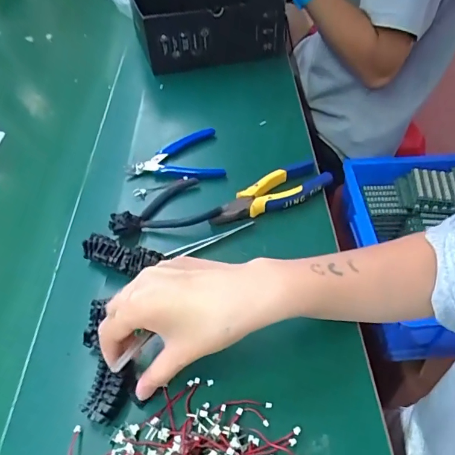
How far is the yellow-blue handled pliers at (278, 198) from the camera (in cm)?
47.5
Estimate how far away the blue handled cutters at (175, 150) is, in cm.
52.8
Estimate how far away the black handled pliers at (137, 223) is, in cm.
46.0
